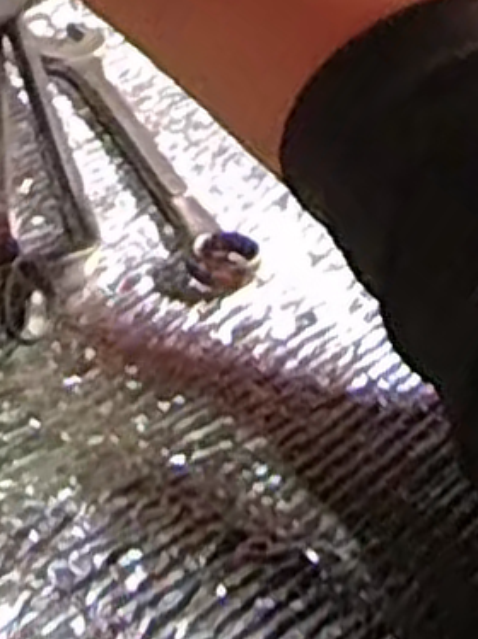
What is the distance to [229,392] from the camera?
0.325 meters

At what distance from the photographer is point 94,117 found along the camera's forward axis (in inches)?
16.23

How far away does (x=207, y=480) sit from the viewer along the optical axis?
0.979 feet

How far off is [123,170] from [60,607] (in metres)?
0.170

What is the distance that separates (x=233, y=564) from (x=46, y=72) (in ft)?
0.692

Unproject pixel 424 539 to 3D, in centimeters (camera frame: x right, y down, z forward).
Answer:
(4.2, 5.0, 29.8)

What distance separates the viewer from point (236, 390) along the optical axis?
32.7 centimetres

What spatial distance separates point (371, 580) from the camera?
0.286 m

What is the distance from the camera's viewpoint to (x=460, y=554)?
29.7cm

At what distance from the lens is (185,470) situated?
30.0cm

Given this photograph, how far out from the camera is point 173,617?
265mm

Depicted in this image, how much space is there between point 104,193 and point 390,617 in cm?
16.4

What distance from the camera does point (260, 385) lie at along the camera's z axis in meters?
0.329

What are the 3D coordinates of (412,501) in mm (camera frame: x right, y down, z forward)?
(41, 43, 307)

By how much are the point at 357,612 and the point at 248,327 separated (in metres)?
0.094

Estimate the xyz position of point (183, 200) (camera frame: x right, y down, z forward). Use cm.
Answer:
(-1.7, -3.7, 38.2)

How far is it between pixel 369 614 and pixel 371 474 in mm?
42
